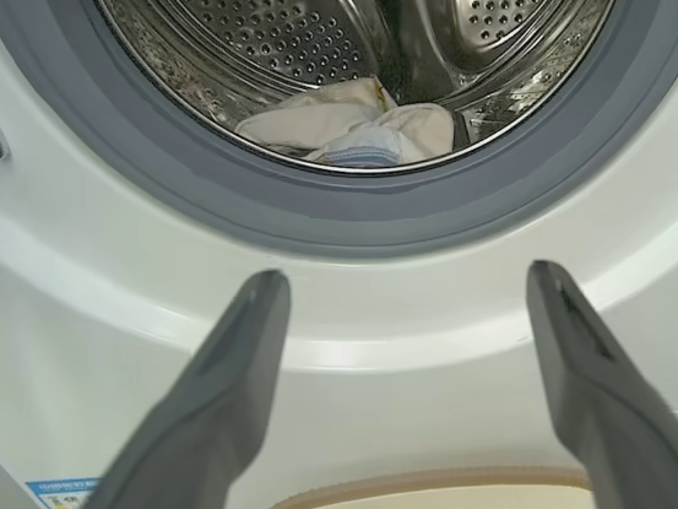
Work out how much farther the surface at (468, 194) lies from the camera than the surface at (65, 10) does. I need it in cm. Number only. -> 5.8
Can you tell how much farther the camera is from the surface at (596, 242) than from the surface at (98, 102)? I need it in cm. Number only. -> 5.3
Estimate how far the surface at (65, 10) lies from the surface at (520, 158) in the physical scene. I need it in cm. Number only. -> 22.5
